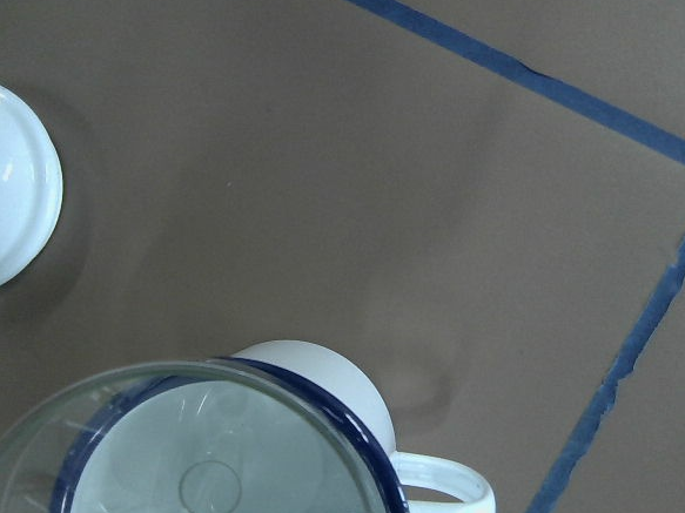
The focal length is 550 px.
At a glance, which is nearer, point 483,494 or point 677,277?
point 483,494

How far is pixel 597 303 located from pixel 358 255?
108 millimetres

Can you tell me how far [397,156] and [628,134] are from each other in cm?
10.1

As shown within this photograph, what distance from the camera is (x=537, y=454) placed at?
0.244 m

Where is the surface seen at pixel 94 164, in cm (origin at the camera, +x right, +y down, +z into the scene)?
(-12.1, -4.5, 26.4)

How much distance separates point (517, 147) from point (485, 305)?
7.3 cm

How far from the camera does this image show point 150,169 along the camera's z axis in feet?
0.859

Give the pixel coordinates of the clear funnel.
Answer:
[197, 472]

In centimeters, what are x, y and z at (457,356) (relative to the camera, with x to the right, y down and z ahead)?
(5.2, 4.5, 24.8)

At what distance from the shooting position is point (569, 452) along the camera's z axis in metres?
0.243

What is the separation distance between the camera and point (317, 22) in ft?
0.836

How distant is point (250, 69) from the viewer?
25.7 cm

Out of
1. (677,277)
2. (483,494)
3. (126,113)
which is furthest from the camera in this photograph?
(126,113)

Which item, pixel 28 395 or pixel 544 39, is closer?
pixel 544 39

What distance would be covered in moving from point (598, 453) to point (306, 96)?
0.208 meters

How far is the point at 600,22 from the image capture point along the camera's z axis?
24.2 cm

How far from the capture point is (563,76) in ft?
0.800

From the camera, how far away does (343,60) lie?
0.253 m
